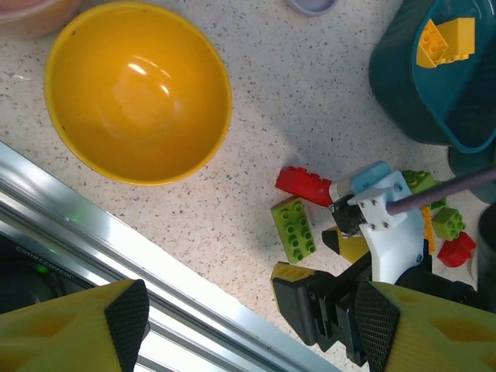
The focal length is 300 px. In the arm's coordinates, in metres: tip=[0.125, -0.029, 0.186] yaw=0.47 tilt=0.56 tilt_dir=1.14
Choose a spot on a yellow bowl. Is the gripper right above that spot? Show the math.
Yellow bowl: pixel (138, 89)
Spot straight below the gripper: (158, 200)
Offset right in the image ≈ -0.012 m
Offset up in the image ≈ 0.088 m
Image right, in the arm's axes = (cos(yaw), sin(yaw)) = (cos(0.47), sin(0.47)) = (0.892, 0.453)
Image up, in the arm's axes = (-sin(yaw), cos(yaw)) = (-0.453, 0.892)
Move = offset right × image right + offset up × image up = -0.012 × (0.892, 0.453) + 0.088 × (-0.453, 0.892) = (-0.051, 0.073) m
Goal = tip + move = (0.125, -0.029) + (-0.051, 0.073) = (0.074, 0.044) m
Length of the move = √((-0.051)² + 0.073²) = 0.089 m
Lined up (within 0.02 m)? 0.089 ≥ 0.02, so no
